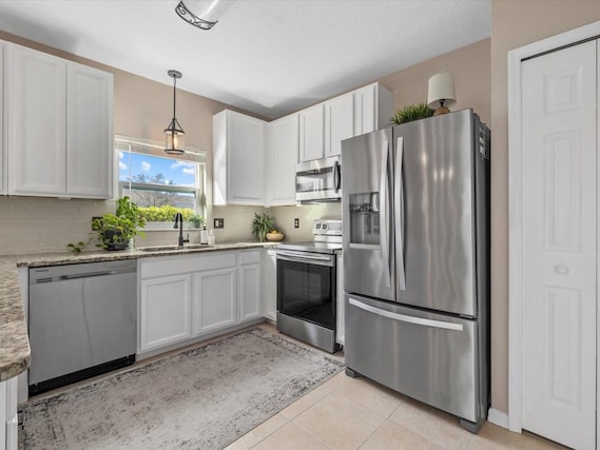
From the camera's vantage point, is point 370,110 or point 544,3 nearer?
point 544,3

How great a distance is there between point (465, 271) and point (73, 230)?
3.13m

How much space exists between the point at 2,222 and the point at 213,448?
7.77 feet

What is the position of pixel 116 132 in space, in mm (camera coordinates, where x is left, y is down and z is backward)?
(1766, -897, -3023)

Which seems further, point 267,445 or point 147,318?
point 147,318

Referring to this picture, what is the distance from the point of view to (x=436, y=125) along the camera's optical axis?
1.79 meters

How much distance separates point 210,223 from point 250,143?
1086 millimetres

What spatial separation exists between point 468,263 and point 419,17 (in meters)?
1.81

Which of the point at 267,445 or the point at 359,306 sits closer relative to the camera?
the point at 267,445

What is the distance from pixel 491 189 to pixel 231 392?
2157mm

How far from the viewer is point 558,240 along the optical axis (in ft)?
5.13

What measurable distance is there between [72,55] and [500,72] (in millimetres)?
3398

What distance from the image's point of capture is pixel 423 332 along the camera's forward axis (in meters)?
1.86

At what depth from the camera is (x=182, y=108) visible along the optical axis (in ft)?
11.4

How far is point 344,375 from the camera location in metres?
2.34

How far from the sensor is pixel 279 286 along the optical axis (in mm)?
3225

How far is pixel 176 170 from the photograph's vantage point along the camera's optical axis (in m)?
3.52

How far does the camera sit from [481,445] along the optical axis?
159 cm

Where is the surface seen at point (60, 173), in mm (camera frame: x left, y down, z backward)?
(1858, -403, -2457)

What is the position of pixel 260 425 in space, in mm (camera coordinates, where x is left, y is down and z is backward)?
(226, 1174, -1797)

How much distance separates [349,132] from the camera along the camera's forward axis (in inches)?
118
